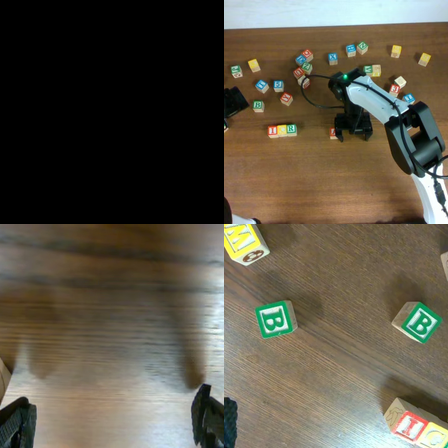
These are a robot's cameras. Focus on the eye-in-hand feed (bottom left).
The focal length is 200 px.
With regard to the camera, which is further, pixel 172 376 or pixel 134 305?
pixel 172 376

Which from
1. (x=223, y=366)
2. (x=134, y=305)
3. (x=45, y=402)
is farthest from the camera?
(x=45, y=402)

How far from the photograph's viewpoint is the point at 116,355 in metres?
0.082

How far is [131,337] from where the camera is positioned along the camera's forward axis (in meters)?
0.074

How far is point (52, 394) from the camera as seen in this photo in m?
0.105

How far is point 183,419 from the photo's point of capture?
0.128 m

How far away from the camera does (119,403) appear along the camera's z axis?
11.3cm

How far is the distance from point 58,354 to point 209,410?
63 millimetres

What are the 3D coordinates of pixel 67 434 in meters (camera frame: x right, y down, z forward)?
(-0.033, 0.074, 0.150)

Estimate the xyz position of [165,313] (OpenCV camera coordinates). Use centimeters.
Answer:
(1.7, -0.7, 6.6)

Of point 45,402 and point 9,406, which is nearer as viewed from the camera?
point 9,406

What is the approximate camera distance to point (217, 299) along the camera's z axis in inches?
2.46

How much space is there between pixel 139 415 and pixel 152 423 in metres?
0.018

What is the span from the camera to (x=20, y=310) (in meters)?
0.065

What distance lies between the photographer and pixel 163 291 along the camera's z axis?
2.37 inches

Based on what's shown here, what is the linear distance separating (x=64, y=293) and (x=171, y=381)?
2.57 inches

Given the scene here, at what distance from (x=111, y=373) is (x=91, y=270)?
0.164 feet

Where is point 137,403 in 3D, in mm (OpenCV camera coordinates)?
(14, 38, 113)

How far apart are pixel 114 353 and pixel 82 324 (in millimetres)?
20

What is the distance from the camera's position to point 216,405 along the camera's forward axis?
3.11 inches

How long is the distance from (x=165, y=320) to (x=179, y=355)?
0.83 inches

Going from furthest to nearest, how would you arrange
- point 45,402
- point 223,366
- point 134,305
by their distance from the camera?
point 45,402
point 223,366
point 134,305

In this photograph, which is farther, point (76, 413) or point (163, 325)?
point (76, 413)
